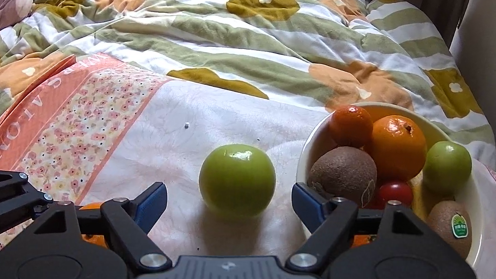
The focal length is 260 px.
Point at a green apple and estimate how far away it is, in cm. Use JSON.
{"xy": [236, 180], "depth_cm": 16.5}
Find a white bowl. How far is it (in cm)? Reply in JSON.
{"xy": [304, 155], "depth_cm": 18.6}
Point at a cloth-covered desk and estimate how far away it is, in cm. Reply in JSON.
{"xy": [190, 121], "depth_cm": 25.8}
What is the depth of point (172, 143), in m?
0.239
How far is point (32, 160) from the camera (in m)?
0.220
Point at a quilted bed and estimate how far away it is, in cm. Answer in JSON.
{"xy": [224, 28], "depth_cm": 70.9}
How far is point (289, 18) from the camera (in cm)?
70.7
